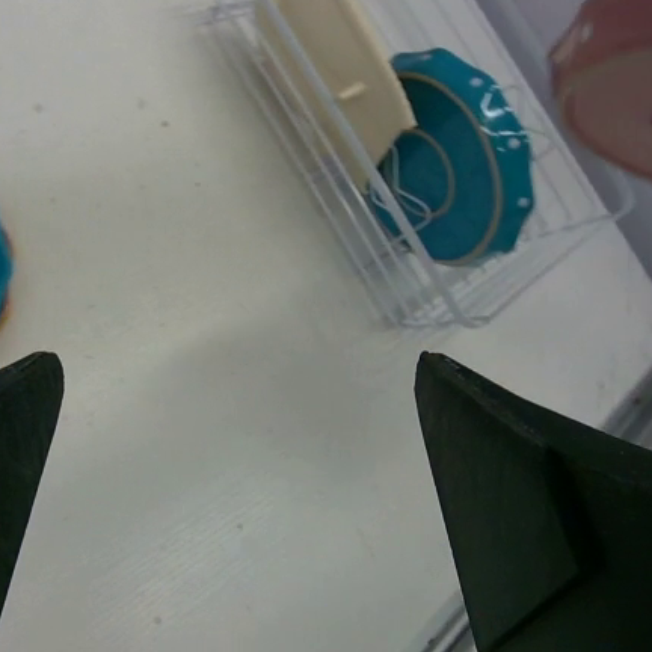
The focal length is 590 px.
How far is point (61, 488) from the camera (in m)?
0.403
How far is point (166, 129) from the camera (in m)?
0.528
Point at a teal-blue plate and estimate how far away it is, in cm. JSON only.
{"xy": [455, 171], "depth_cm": 45.6}
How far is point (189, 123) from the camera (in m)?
0.540
